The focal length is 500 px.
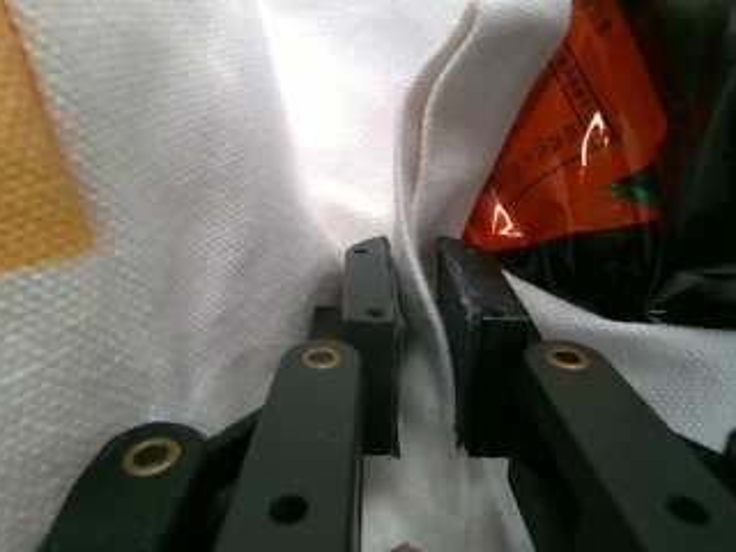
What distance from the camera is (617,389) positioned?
65mm

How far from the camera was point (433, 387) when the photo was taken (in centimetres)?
9.5

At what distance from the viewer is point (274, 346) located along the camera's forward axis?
88 millimetres

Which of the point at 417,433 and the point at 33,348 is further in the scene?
the point at 417,433

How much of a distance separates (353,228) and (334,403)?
0.205 ft

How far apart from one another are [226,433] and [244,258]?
2.9cm

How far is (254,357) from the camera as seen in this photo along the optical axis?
0.274ft

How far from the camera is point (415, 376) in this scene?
0.10 meters

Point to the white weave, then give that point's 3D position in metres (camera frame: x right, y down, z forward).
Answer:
(417, 286), at (0.010, 0.002, 0.099)

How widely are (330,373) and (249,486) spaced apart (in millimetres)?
21

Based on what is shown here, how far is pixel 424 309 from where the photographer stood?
3.83 inches

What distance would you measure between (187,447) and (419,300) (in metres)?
0.05

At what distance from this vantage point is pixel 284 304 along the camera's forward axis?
9.0cm

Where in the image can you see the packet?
(566,148)

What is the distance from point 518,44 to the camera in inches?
3.72

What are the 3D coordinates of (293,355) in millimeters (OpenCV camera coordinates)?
(-11, 12, 74)

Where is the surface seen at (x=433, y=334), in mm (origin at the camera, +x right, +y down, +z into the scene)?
(12, 11, 95)

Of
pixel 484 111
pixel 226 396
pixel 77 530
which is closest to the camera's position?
pixel 77 530

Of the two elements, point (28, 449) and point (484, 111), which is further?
point (484, 111)
